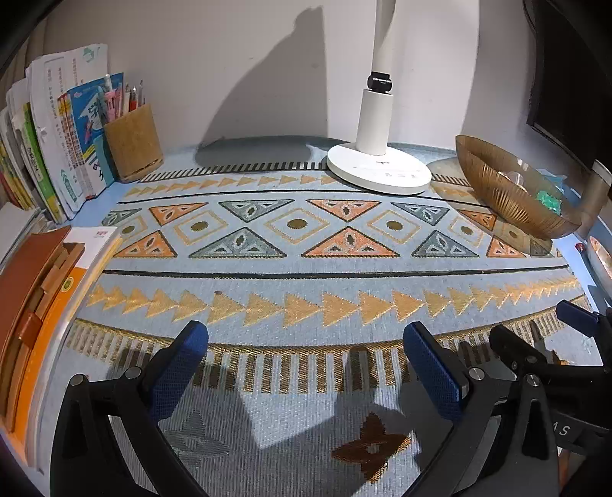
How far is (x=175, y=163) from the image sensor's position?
34.8 centimetres

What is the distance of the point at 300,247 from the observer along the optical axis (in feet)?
0.661

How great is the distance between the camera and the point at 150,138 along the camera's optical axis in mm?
302

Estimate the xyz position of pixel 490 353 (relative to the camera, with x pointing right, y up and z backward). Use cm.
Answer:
(14.2, -7.4, -12.4)

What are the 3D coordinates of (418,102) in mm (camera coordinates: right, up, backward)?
(206, 275, -319)

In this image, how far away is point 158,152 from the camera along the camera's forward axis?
33.6 cm

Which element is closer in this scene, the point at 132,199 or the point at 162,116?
the point at 132,199

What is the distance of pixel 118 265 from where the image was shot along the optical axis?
0.180m

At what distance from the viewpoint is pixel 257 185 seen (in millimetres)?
279

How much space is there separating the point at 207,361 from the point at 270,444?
0.064 meters

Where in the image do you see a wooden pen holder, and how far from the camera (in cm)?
(132,143), 27.6 cm

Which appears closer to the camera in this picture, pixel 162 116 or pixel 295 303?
pixel 295 303

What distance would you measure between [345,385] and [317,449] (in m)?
0.042

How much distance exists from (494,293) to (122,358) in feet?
1.024

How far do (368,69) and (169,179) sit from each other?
366 millimetres

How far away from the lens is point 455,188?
1.002 feet

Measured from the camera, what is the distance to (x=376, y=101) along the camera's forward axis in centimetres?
26.4

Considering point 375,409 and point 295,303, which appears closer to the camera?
point 375,409
